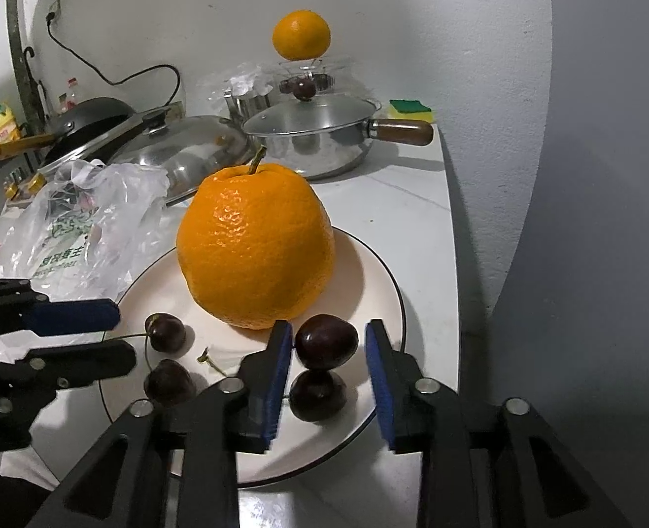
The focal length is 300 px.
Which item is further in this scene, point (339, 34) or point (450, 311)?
point (339, 34)

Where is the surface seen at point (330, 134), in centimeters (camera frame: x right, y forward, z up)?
(0.6, 29.3, 13.2)

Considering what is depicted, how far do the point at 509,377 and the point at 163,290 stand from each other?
20.37 inches

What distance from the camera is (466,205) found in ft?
2.115

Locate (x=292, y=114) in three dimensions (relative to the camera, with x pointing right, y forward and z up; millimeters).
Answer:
(-42, 355, 191)

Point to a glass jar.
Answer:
(318, 74)

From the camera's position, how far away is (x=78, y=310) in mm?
121

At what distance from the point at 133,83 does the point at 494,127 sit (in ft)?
3.103

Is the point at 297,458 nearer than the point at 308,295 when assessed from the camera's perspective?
Yes

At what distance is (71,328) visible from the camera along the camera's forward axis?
119 millimetres

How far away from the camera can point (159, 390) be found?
13.2 centimetres

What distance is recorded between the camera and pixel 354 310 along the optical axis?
0.608ft

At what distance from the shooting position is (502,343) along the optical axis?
48.1 centimetres

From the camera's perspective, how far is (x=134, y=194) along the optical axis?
229 millimetres

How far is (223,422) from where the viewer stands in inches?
2.55

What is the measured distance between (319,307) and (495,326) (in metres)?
0.499

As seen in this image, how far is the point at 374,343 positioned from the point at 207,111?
759 millimetres

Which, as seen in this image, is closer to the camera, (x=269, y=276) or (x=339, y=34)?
(x=269, y=276)
